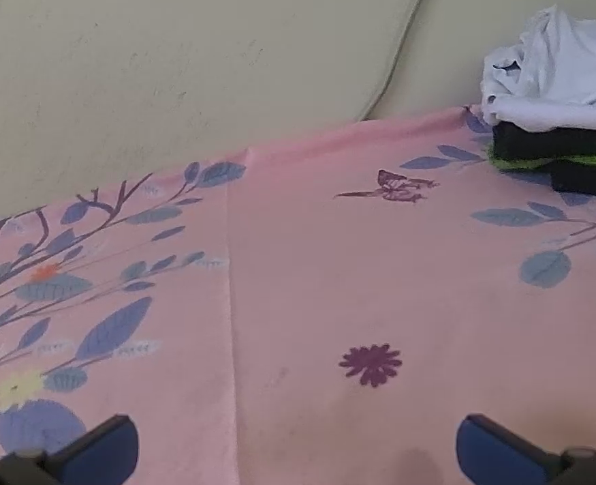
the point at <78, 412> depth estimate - 20.8 cm.
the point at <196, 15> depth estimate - 40.2 cm.
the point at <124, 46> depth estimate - 40.0 cm.
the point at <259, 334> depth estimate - 24.3 cm.
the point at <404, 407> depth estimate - 18.7 cm.
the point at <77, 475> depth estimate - 9.4 cm.
